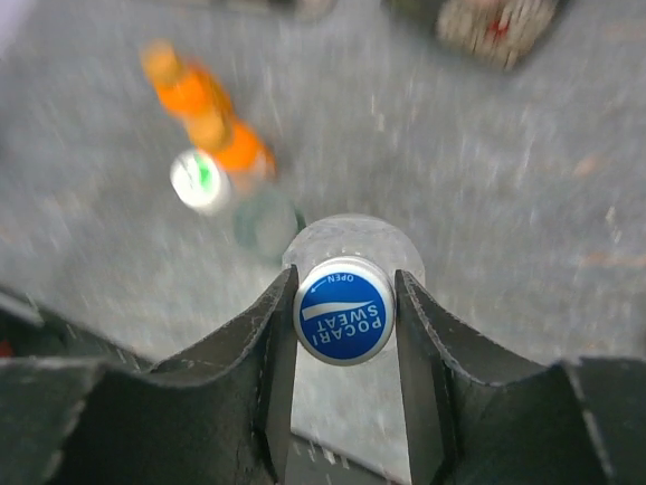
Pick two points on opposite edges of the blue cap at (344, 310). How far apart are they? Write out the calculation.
Real size ≈ 3.1 cm
Endpoints: (344, 257), (344, 364)
Size in pixels = 364 - 257 = 107 px
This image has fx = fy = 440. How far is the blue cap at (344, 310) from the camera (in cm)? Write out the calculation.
Depth = focal length * real size / size in pixels = 440 * 3.1 / 107 = 12.7 cm
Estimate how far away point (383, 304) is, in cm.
12.7
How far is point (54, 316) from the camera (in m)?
0.53
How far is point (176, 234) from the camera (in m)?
0.53
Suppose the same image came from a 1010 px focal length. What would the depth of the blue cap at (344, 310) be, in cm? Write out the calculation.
Depth = focal length * real size / size in pixels = 1010 * 3.1 / 107 = 29.3 cm
